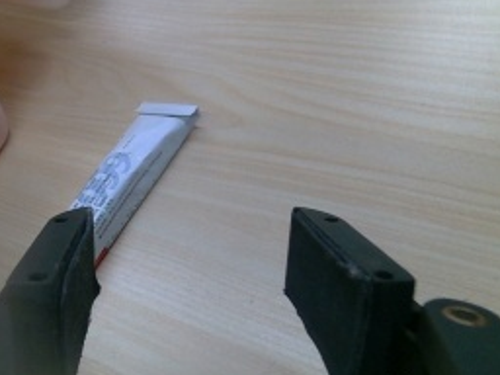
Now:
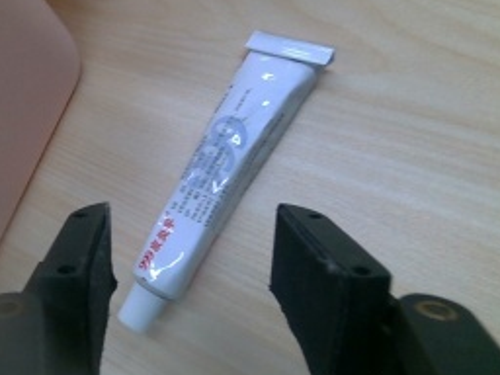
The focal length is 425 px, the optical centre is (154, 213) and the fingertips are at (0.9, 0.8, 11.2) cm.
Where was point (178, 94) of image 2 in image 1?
[84, 149]
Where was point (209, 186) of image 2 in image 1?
[97, 201]
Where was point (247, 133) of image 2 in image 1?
[130, 163]
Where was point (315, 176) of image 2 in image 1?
[193, 201]
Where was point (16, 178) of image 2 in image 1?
out of view
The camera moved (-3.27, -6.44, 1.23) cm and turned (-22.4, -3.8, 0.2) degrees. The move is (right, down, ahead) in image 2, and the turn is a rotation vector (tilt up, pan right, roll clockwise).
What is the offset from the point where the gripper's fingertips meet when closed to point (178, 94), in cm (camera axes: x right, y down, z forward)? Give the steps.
In image 1: (84, 149)
Lens distortion: small
Corrected for the turn = (84, 149) rotated by (22.4, 3.8, -0.2) degrees = (104, -40)
Shift in y = -40 - 94 = -134 px
Pixels from centre = -40 - 213 = -253 px
Depth = (focal length · move down - pixels from centre · move ahead) / shift = (425 · (-6.44) - (-253) · 1.23) / (-134) = (-2737 - (-311.19)) / (-134) = -2425.81 / (-134) = 18.1 cm
Right of the camera = (x - centre x) · depth / focal length = (178 - 154) · 18.1 / 425 = 1.0 cm
Down from the camera = (y - centre y) · depth / focal length = (94 - 213) · 18.1 / 425 = -5.1 cm
From the fingertips = (right, down, depth) - fingertips = (1.0, -5.1, 18.1) - (0.9, 0.8, 11.2) = (0.1, -5.9, 6.9) cm
Would the fingertips close on that exact spot? no
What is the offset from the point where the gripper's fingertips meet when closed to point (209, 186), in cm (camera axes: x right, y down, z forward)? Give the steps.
In image 1: (97, 201)
Lens distortion: small
Corrected for the turn = (97, 201) rotated by (22.4, 3.8, -0.2) degrees = (122, 24)
Shift in y = 24 - 186 = -162 px
Pixels from centre = 24 - 213 = -189 px
Depth = (focal length · move down - pixels from centre · move ahead) / shift = (425 · (-6.44) - (-189) · 1.23) / (-162) = (-2737 - (-232.47)) / (-162) = -2504.53 / (-162) = 15.5 cm
Right of the camera = (x - centre x) · depth / focal length = (209 - 154) · 15.5 / 425 = 2.0 cm
Down from the camera = (y - centre y) · depth / focal length = (186 - 213) · 15.5 / 425 = -1.0 cm
From the fingertips = (right, down, depth) - fingertips = (2.0, -1.0, 15.5) - (0.9, 0.8, 11.2) = (1.1, -1.8, 4.3) cm
Would the fingertips close on that exact spot? no
